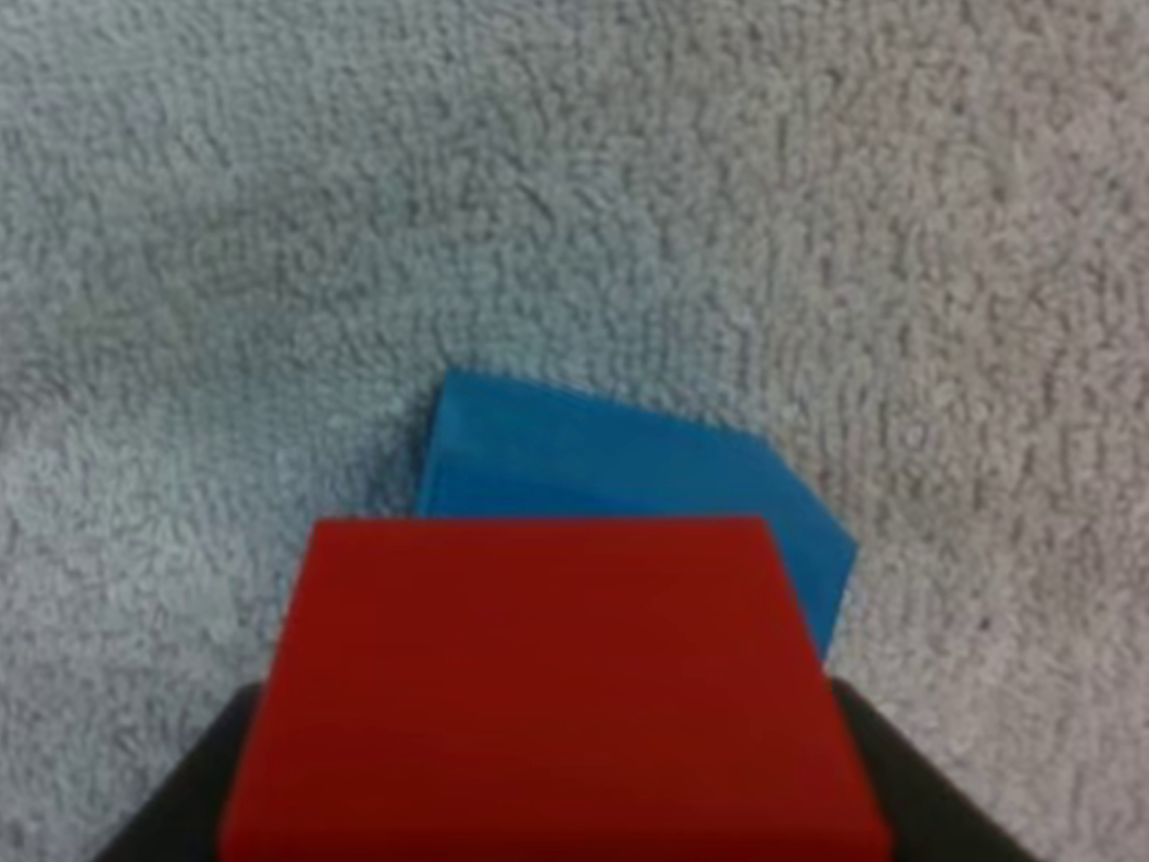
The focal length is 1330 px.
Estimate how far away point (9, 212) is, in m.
0.15
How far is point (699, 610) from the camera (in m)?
0.10
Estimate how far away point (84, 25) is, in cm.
14.9
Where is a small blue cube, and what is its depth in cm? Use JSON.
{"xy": [517, 447], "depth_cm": 13.7}
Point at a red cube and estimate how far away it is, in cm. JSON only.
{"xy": [521, 695], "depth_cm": 8.7}
